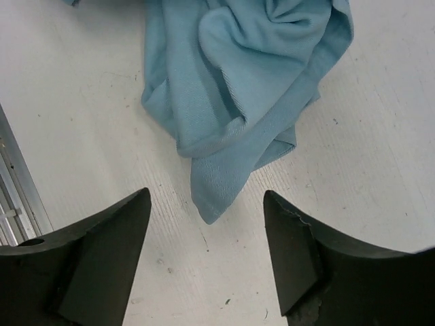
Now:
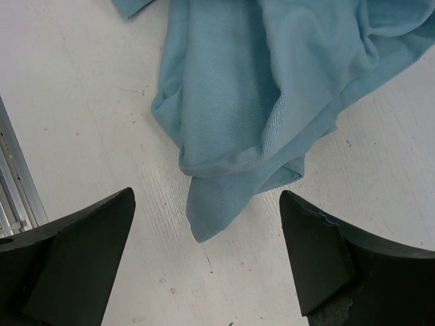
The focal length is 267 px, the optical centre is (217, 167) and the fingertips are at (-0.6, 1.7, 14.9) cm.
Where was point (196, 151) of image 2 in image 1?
[189, 132]
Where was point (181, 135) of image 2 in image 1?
[174, 121]
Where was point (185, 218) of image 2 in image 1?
[183, 199]
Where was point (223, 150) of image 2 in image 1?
[213, 127]
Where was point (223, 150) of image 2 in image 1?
[213, 127]
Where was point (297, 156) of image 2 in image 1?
[287, 127]
